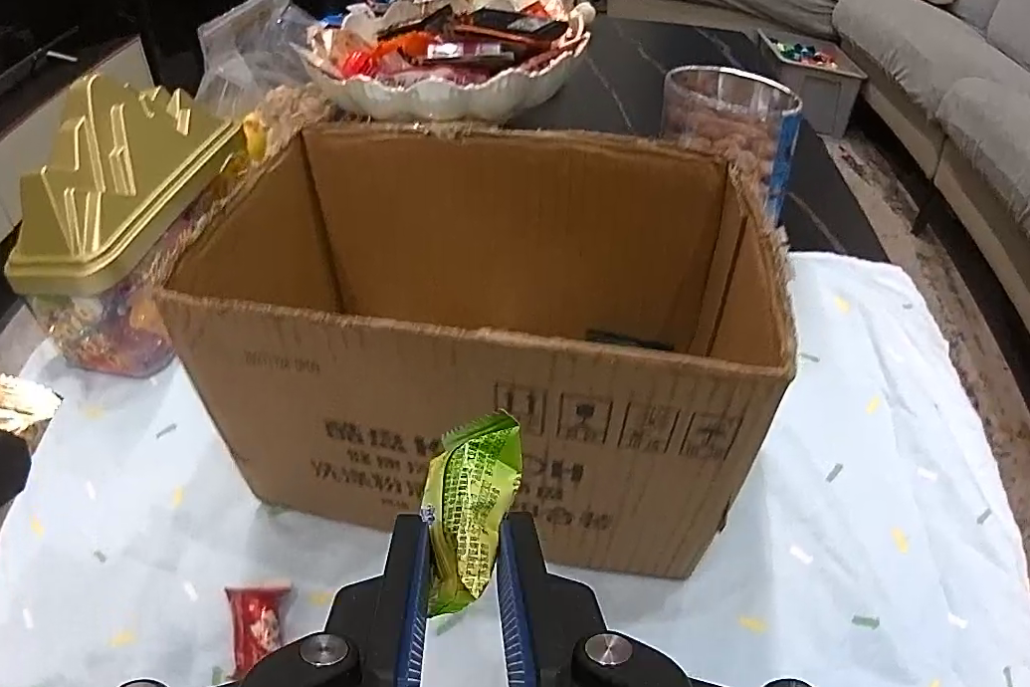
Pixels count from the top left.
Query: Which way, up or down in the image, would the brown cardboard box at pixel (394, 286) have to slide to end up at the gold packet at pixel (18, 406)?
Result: Down
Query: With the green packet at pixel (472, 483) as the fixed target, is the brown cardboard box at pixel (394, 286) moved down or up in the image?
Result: Down
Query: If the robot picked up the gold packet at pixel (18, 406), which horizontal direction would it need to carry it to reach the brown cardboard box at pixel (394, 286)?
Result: Right
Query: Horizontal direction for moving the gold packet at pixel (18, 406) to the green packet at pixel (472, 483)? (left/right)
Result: Right
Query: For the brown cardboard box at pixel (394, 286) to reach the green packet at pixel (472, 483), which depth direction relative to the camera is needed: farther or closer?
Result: Closer
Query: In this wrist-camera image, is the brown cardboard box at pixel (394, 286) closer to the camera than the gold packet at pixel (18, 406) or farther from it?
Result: Farther
